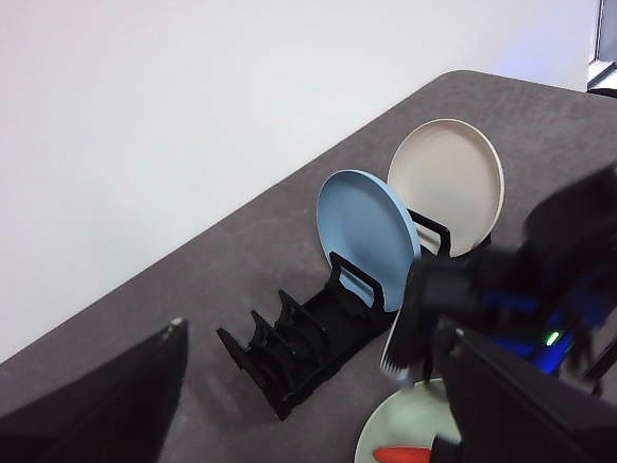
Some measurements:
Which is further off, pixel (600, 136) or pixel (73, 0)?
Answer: Pixel (600, 136).
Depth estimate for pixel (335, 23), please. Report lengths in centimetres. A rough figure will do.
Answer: Approx. 93 cm.
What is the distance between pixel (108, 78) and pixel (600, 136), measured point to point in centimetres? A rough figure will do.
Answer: Approx. 82 cm.
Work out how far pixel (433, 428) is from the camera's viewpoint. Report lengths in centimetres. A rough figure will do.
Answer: Approx. 54 cm.
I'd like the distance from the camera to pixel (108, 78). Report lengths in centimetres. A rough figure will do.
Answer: Approx. 73 cm.
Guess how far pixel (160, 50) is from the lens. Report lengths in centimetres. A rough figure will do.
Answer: Approx. 76 cm.
